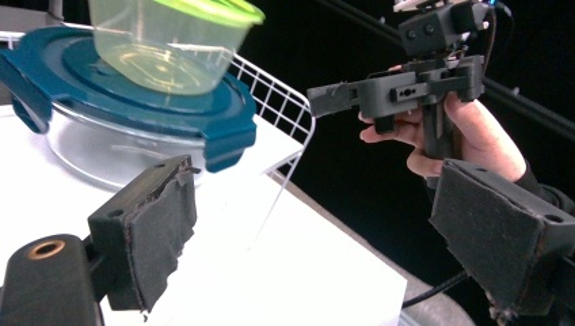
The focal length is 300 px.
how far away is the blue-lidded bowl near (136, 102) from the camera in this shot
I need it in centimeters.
approximately 17.2 centimeters

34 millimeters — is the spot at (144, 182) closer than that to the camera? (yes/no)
no

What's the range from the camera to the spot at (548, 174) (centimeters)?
approximately 93.3 centimeters

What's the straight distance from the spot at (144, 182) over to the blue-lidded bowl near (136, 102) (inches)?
approximately 4.4 inches

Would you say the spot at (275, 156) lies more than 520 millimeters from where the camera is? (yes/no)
no

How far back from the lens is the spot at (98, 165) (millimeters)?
approximately 188 millimeters

